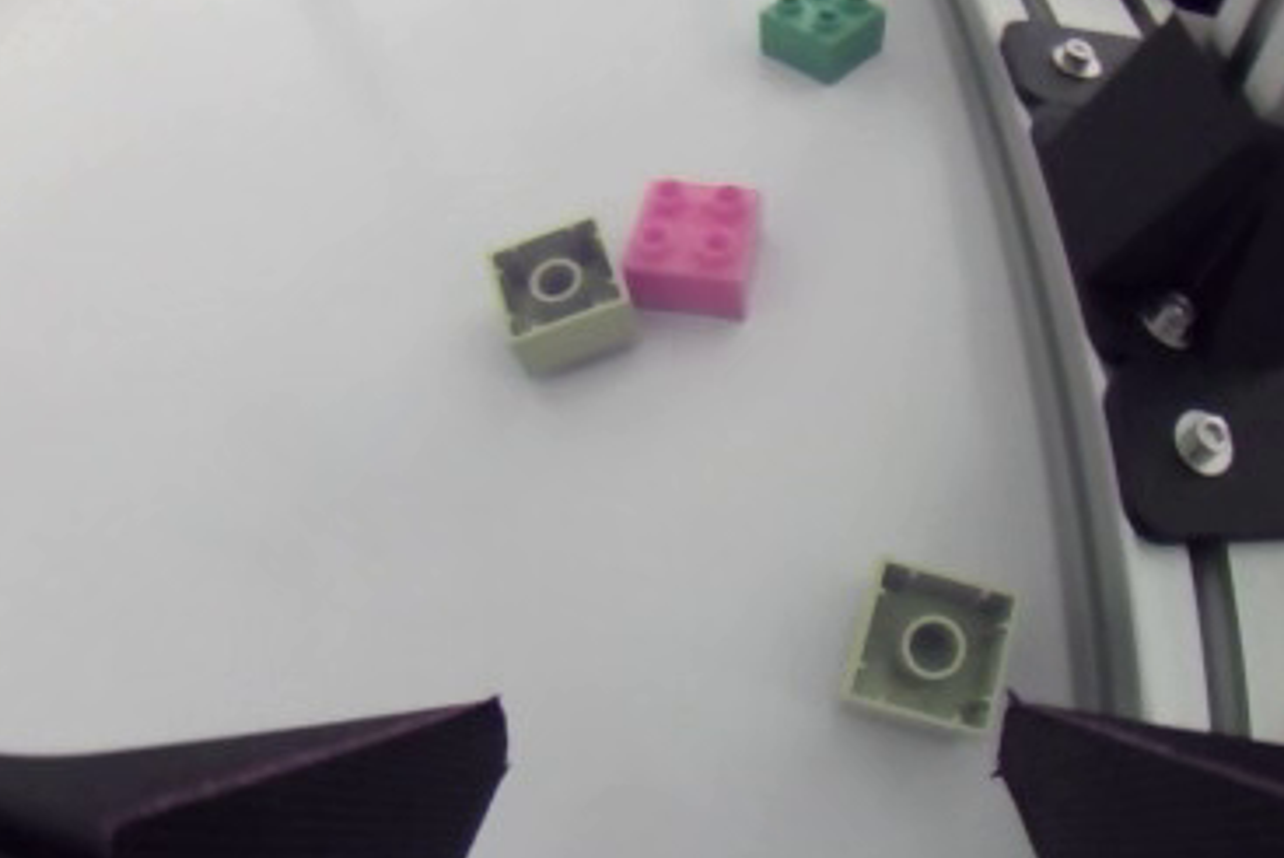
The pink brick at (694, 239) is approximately 0.032 m in width.
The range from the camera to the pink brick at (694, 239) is 0.196 m.
